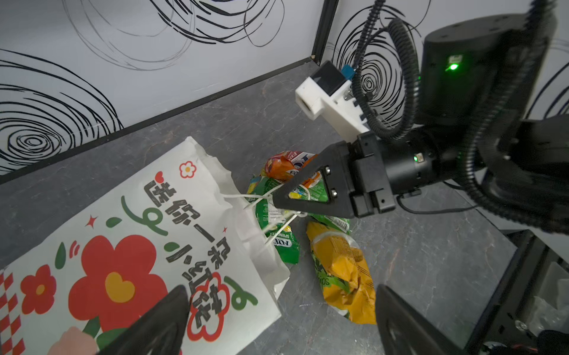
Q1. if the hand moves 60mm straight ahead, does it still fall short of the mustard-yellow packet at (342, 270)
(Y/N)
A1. Y

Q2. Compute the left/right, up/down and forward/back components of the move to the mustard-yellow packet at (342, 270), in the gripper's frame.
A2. right 78mm / down 127mm / forward 118mm

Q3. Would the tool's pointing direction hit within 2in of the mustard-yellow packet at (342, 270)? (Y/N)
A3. N

